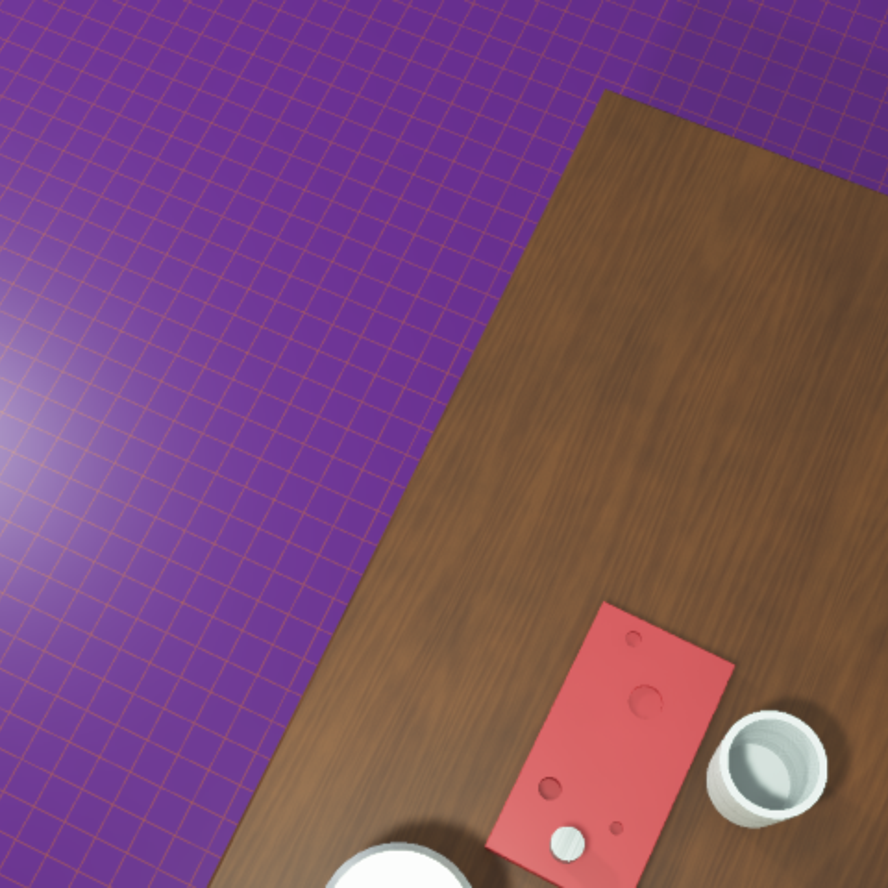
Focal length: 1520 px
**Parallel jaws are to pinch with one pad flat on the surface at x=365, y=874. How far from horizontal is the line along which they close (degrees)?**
89

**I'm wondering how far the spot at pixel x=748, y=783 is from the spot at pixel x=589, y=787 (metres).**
0.084

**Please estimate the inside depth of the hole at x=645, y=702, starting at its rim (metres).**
0.003

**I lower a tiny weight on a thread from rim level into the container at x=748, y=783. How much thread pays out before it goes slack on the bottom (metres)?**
0.056

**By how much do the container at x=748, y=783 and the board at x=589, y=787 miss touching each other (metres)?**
0.008

